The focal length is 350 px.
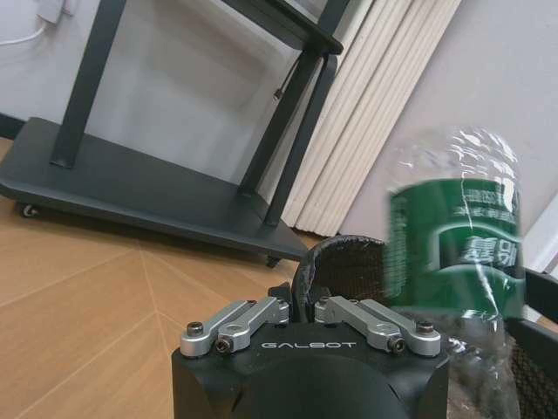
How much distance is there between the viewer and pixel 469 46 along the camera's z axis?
3.762ft

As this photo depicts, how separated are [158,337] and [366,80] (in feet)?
3.26

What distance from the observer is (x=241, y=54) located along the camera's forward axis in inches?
40.79

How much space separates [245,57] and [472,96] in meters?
0.74

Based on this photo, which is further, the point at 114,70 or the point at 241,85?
the point at 241,85

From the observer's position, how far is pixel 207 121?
1085mm

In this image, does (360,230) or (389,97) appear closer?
(389,97)

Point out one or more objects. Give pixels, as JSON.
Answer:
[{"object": "bottle", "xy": [453, 236]}]

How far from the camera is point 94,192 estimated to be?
0.64m

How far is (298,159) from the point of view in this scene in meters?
0.93

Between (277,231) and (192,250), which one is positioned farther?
(277,231)

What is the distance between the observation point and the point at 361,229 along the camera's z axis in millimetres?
1329

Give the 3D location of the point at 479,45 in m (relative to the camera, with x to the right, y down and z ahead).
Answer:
(0.655, -0.555, 1.118)

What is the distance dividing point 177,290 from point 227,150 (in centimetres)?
63.0

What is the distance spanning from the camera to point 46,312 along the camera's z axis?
455 mm

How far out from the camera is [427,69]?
1245 millimetres

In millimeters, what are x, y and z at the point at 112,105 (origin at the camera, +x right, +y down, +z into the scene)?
(-461, -301, 939)

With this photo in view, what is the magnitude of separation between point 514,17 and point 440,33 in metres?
0.21
